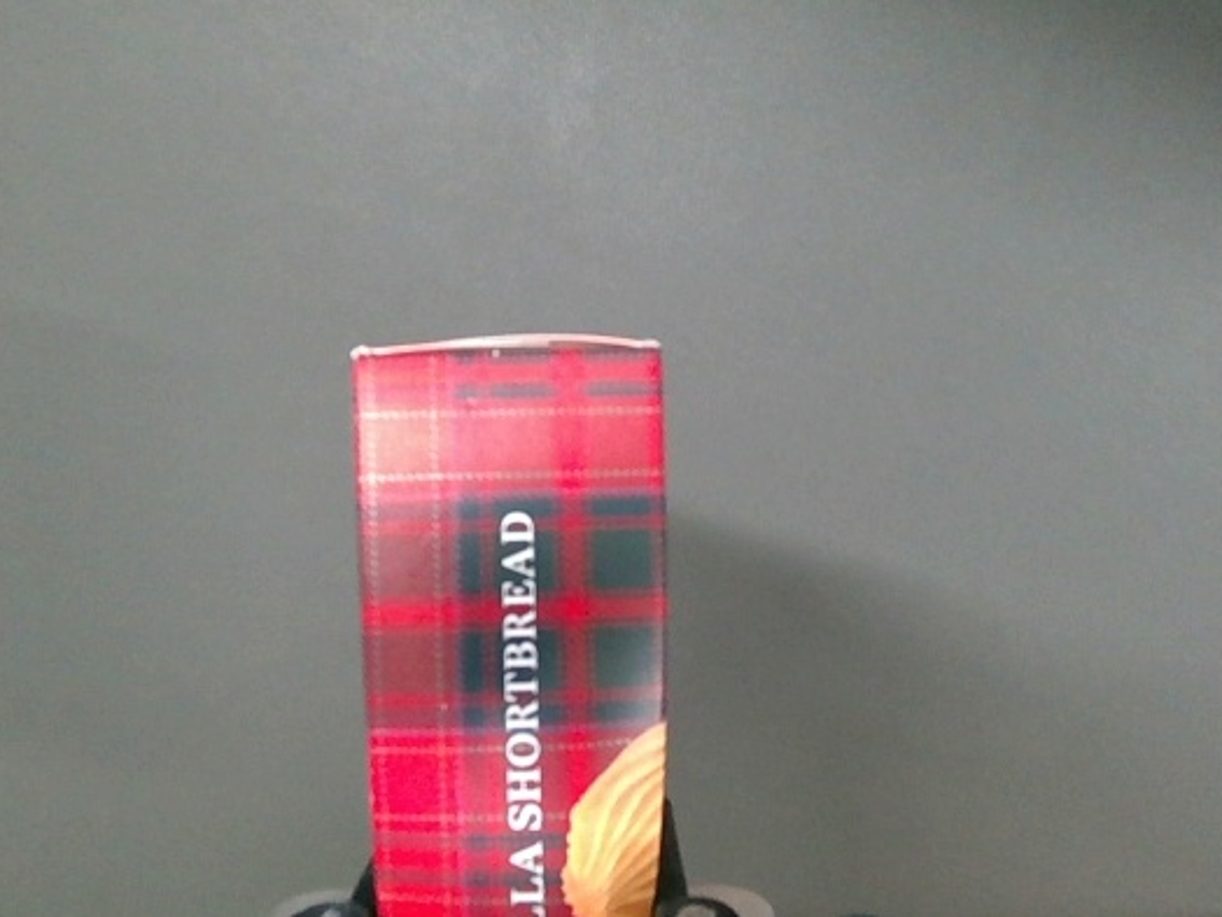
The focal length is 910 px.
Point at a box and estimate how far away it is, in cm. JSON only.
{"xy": [509, 451], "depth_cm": 11.8}
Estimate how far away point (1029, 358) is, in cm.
46.2
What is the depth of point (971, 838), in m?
0.533
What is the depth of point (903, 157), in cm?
44.1
